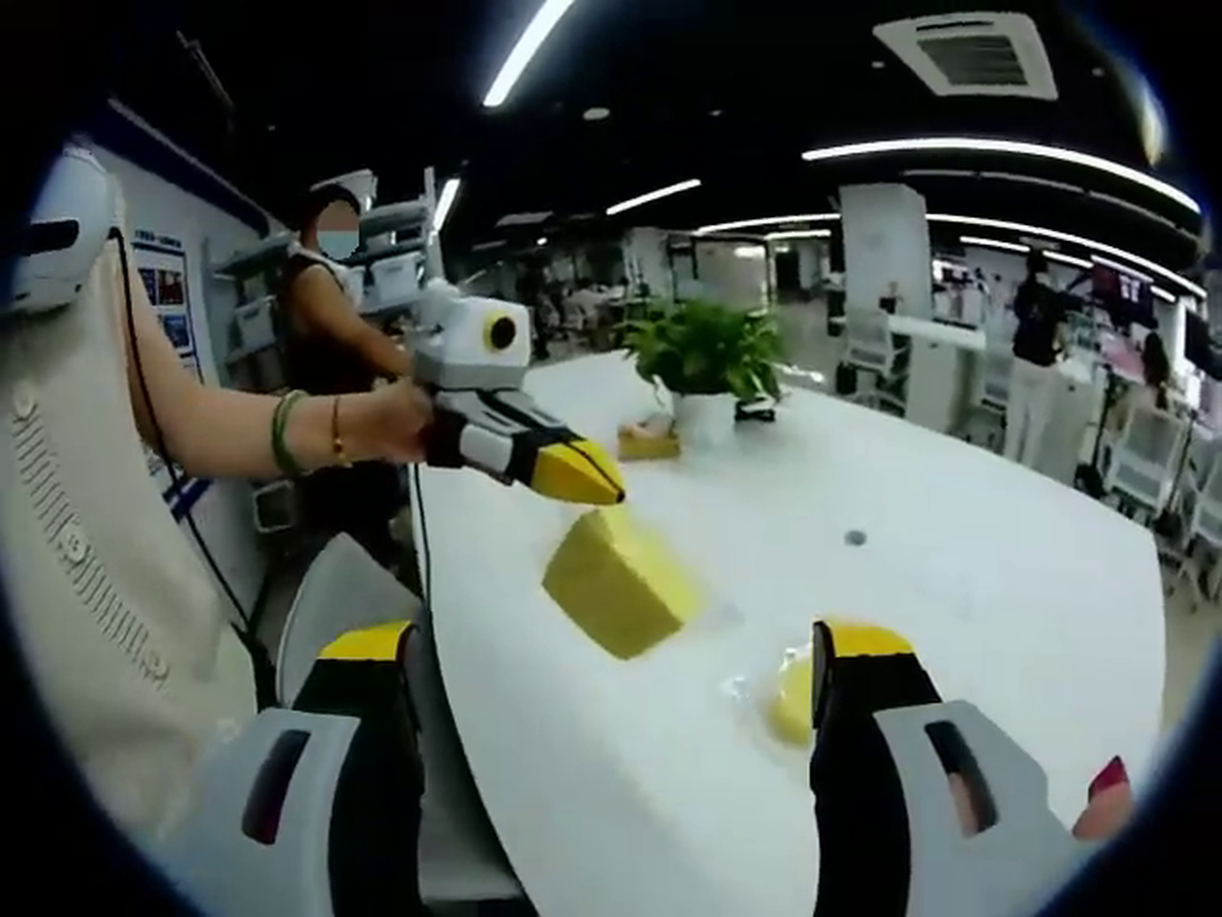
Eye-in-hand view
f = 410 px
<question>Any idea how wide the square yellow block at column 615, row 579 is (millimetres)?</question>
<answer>~86 mm</answer>
